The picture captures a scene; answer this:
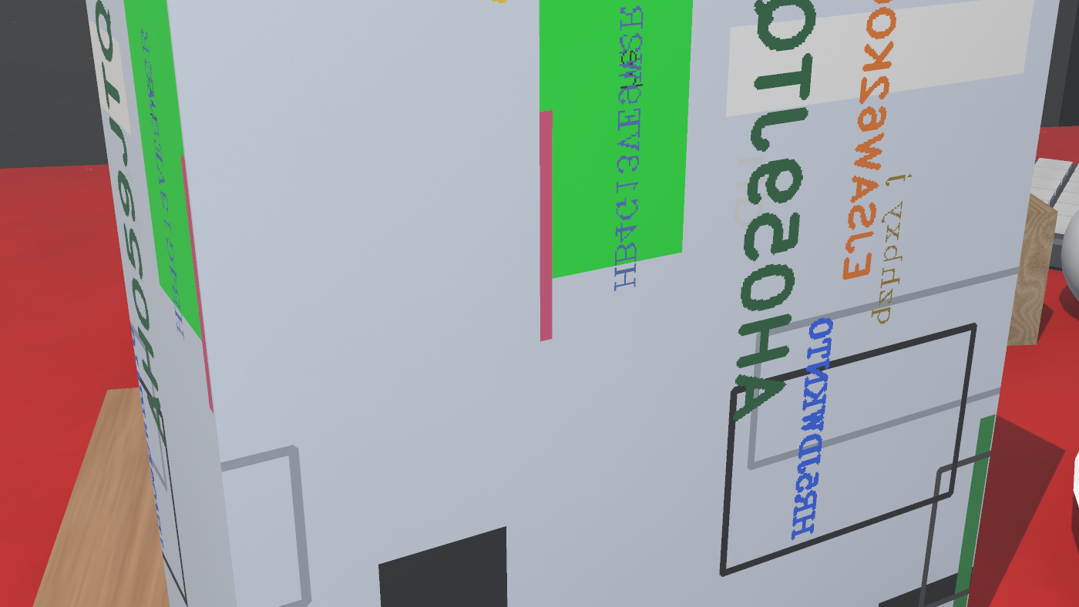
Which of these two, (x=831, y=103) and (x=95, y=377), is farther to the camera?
(x=95, y=377)

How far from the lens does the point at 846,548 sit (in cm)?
25.8

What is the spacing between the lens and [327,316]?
0.596 feet

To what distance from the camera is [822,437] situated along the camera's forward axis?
0.797ft

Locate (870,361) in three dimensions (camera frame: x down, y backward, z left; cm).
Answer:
(1.1, -24.2, -6.4)

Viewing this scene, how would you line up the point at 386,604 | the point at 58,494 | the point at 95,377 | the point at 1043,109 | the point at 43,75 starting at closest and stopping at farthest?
the point at 386,604 < the point at 58,494 < the point at 95,377 < the point at 43,75 < the point at 1043,109

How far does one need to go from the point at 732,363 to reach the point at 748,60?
55 mm

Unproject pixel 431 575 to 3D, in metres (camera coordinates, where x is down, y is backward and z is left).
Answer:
(0.045, -0.207, 0.018)

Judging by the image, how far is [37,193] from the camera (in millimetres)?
645

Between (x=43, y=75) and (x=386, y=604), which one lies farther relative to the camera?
(x=43, y=75)

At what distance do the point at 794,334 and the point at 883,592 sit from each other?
74 mm

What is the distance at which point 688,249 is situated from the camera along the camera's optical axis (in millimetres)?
211

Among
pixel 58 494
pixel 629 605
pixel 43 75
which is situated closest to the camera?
pixel 629 605

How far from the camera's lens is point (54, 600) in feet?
0.88

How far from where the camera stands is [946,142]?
23.2 centimetres

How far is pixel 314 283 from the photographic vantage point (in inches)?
7.04

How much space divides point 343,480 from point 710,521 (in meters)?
0.08

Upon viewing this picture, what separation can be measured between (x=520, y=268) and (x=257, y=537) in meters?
0.06

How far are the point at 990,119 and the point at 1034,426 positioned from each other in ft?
0.66

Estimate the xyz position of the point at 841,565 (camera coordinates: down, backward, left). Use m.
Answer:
(0.054, -0.259, -0.063)

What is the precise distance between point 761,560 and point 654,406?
4.9 centimetres

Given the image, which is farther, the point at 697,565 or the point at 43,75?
the point at 43,75

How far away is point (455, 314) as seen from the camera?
0.631 ft
